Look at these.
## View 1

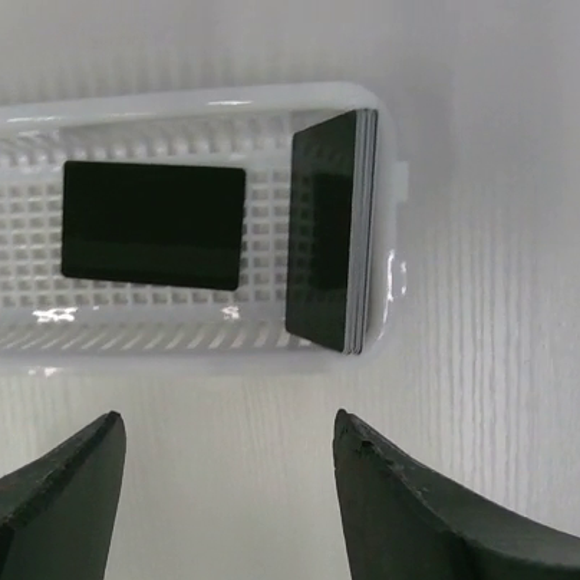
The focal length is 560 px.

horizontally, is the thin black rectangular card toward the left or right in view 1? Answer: left
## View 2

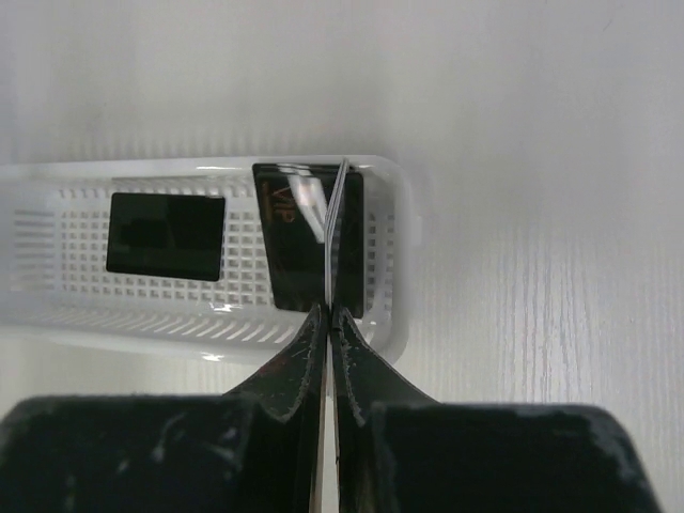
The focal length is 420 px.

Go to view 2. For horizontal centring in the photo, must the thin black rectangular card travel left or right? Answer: right
